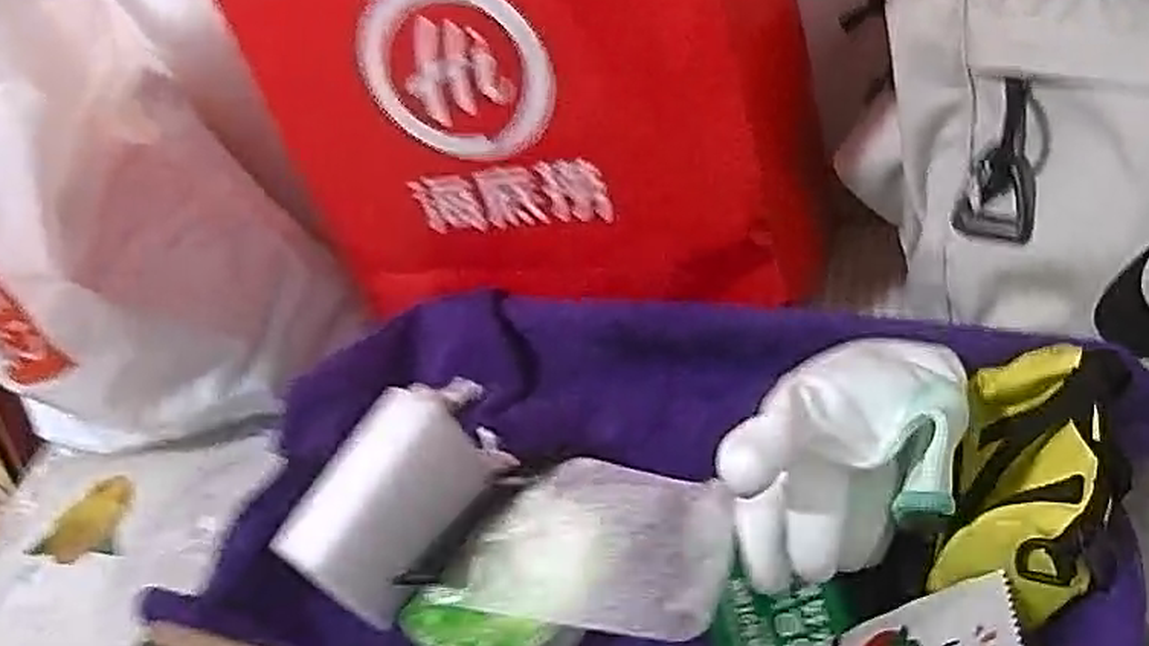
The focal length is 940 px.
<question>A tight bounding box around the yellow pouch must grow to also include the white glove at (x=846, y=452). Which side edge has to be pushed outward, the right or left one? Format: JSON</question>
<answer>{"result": "left"}</answer>
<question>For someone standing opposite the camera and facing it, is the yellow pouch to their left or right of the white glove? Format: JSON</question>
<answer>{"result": "left"}</answer>
